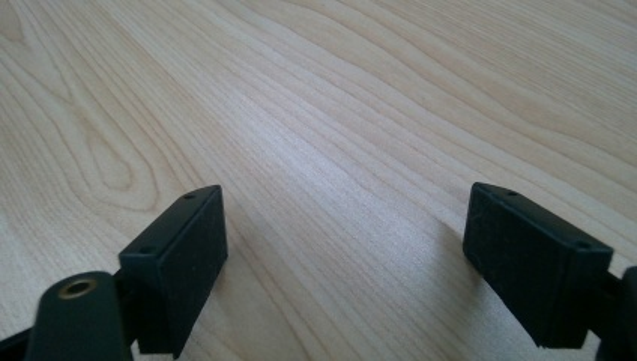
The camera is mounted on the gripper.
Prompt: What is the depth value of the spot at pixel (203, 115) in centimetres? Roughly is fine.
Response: 13 cm

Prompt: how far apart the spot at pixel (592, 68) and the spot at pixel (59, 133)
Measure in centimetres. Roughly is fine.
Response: 23 cm

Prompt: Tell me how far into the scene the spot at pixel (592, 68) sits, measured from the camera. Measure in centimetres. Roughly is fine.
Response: 15 cm

